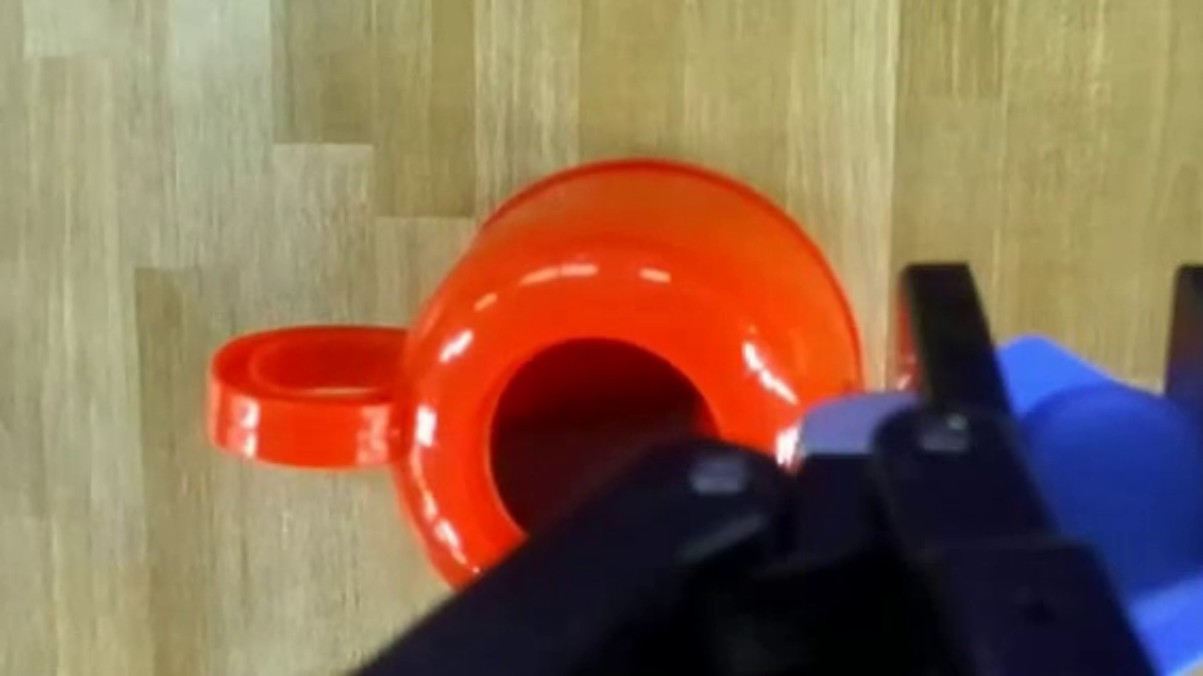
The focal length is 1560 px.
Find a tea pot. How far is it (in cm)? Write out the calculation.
Location: (668, 249)
Edge pixels: (297, 469), (817, 247)
Apparent size = sqrt((817 - 297)^2 + (469 - 247)^2) = 565 px
Actual size: about 13.2 cm
Distance from the camera = focal length * actual size / apparent size = 1560 * 13.2 / 565 = 36.4 cm
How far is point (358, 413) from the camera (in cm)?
33.8
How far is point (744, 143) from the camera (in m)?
0.409
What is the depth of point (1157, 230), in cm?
40.5
